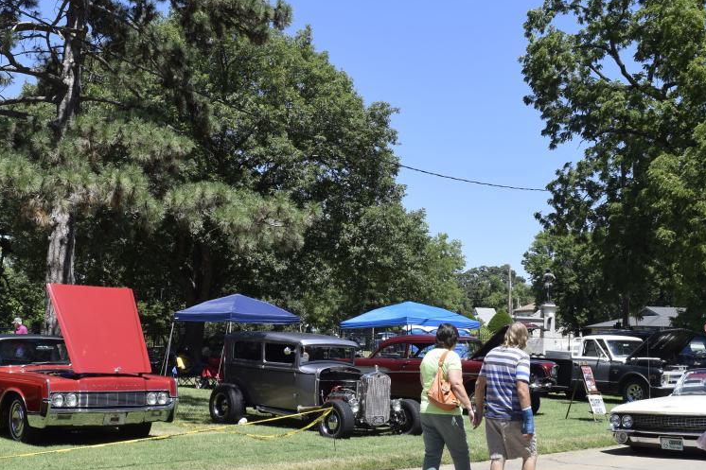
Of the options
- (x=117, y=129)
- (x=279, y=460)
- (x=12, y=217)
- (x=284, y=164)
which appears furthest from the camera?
(x=284, y=164)

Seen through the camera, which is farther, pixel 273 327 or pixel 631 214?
pixel 273 327

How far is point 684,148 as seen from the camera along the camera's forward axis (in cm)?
2800

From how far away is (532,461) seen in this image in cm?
794

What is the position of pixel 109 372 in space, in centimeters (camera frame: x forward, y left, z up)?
(1217, 343, -193)

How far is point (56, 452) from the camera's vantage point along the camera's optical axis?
11010 millimetres

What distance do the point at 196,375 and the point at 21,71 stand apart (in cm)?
1178

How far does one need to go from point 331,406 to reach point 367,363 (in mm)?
6206

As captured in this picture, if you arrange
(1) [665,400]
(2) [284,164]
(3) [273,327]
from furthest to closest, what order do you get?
(3) [273,327]
(2) [284,164]
(1) [665,400]

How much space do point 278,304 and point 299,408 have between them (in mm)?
24579

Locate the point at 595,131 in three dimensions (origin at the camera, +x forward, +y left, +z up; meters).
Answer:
(31.12, -8.21, 3.49)

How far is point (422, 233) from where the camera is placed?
114ft

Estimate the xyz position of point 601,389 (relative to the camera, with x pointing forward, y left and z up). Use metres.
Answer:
(24.81, -6.78, -4.24)

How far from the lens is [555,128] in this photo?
3215 centimetres

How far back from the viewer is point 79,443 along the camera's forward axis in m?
12.2

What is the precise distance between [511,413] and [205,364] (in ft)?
57.0

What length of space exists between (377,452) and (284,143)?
15959mm

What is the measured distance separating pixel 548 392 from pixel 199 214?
13.9 metres

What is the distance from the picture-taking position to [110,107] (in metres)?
18.0

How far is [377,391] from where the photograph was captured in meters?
13.6

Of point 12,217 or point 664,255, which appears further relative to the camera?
point 664,255

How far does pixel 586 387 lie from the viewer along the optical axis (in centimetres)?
1670

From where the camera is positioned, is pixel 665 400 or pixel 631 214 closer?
pixel 665 400
